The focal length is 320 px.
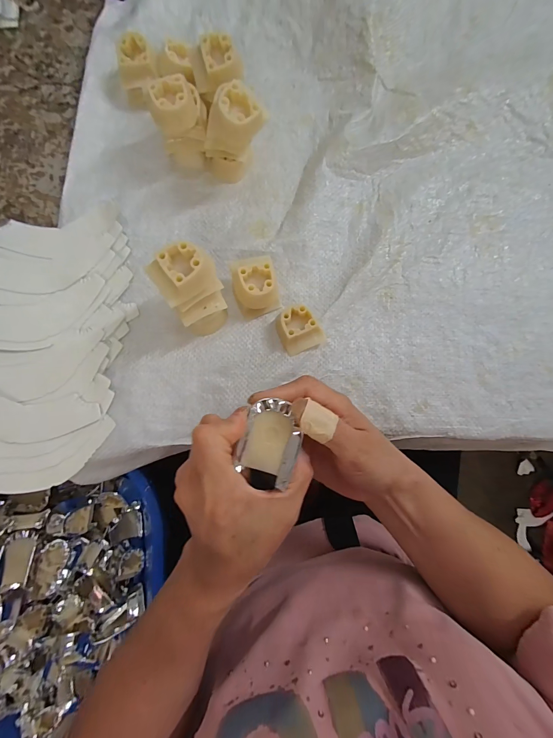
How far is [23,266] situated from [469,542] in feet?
1.420

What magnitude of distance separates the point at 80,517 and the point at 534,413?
19.49 inches

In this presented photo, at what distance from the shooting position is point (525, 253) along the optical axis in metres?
0.338

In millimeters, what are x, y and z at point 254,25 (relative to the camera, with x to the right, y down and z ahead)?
(-23, -371, 345)

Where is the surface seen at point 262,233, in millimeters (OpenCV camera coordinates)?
(-14, -134, 316)

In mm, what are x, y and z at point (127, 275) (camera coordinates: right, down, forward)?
(-139, -86, 298)

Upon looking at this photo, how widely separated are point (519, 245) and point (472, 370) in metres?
0.149

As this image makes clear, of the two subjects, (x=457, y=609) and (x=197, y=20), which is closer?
(x=457, y=609)

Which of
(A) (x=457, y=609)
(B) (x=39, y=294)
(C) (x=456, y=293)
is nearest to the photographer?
(A) (x=457, y=609)

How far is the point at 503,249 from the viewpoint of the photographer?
0.338 metres

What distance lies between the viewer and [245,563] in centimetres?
19.7

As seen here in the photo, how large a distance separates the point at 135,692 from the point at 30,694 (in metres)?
0.403

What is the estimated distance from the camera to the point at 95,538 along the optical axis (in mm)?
380

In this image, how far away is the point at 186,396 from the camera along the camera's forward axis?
0.286m

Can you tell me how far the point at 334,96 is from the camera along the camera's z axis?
1.142 feet

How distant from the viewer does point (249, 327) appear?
30.4 centimetres

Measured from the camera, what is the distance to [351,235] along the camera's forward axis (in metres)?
0.327

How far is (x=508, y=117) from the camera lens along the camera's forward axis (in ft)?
1.183

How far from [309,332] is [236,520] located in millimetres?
168

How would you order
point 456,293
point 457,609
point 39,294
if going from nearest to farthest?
point 457,609 → point 39,294 → point 456,293

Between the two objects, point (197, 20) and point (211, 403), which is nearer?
point (211, 403)

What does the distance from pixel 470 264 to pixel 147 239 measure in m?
0.327

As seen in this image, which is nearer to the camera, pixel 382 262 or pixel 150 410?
pixel 150 410
